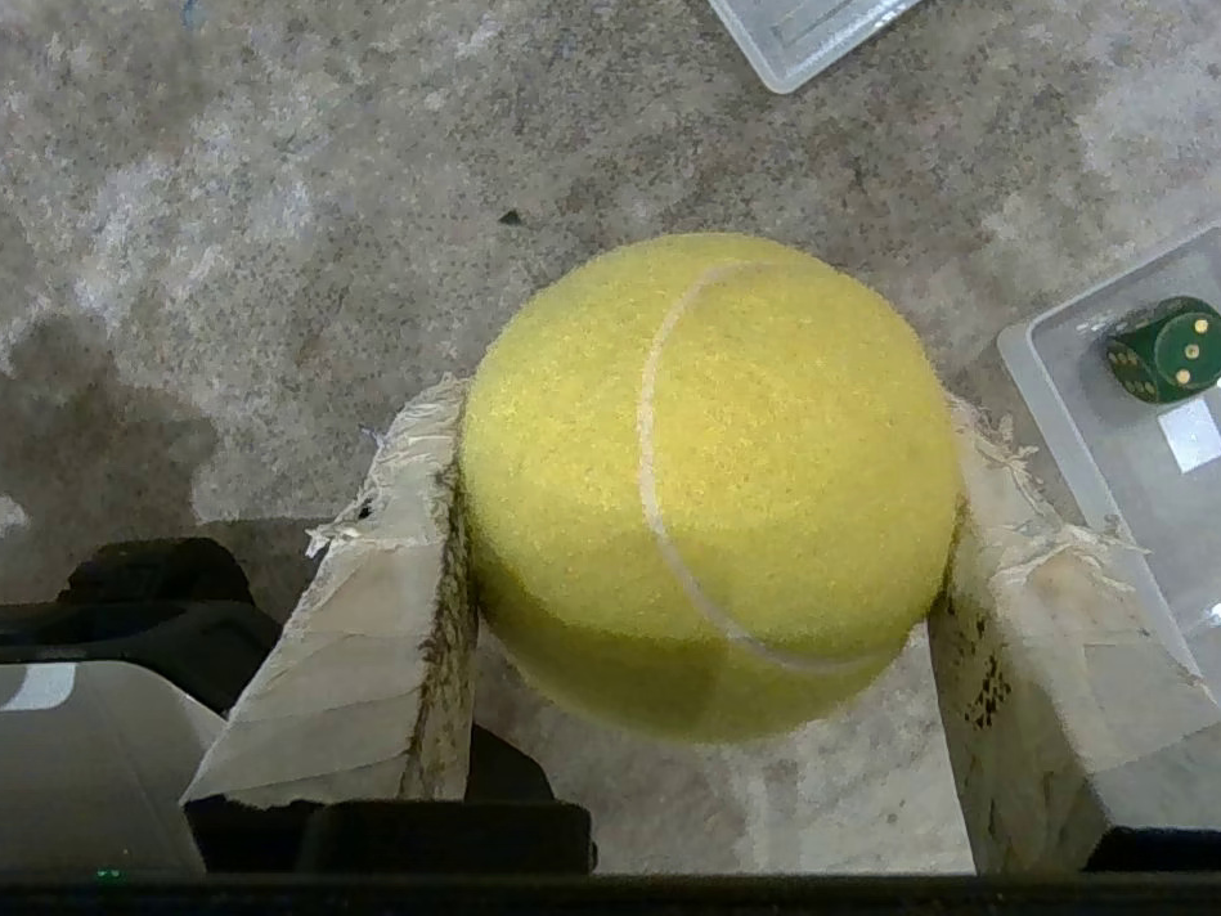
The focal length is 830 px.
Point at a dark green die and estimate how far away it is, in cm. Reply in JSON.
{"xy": [1172, 350], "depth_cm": 47.3}
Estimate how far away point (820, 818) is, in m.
0.58
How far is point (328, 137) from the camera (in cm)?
54.0
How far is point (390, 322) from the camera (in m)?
0.55
